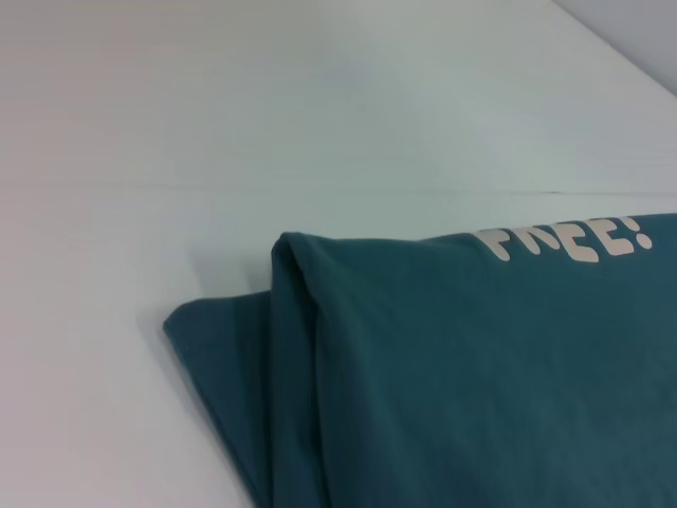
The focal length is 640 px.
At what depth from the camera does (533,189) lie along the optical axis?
53.3 centimetres

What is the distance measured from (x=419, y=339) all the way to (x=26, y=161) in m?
0.224

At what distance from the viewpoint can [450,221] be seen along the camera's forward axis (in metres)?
0.449

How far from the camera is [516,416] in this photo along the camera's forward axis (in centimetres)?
32.5

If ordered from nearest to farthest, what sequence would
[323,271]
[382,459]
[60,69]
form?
[382,459], [323,271], [60,69]

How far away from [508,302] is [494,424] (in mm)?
103

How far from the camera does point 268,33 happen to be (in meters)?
0.572

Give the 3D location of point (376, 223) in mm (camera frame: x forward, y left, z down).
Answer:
(412, -29, -22)

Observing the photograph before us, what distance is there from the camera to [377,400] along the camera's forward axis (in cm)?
29.4

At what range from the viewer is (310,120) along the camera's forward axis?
0.482 m

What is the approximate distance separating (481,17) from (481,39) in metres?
0.094

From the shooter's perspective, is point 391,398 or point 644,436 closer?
point 391,398

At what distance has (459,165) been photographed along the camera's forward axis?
1.701 ft

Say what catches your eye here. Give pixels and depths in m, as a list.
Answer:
- blue shirt (476, 370): 0.339 m

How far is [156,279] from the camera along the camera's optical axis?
310mm

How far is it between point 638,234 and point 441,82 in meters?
0.243

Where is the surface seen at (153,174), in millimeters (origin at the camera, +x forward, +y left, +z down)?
(368, 101, -48)
